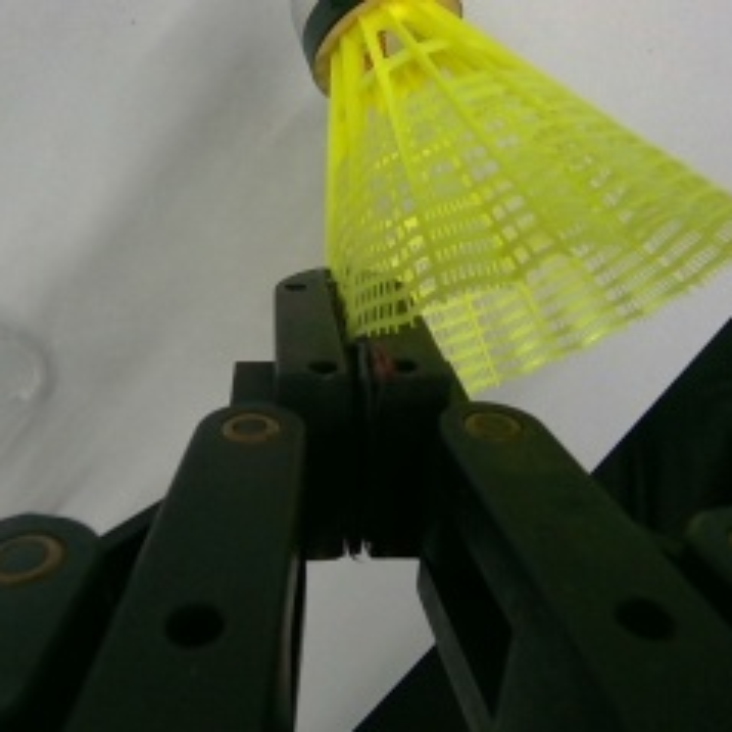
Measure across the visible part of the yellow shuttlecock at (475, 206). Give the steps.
Actual span ≈ 4.3 cm
Opposite edges: (393, 328), (559, 82)
Span in the image = √((559 - 393)² + (328 - 82)²) = 297 px
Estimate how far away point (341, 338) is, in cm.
10.0
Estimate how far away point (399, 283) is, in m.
0.096
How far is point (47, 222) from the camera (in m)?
0.149
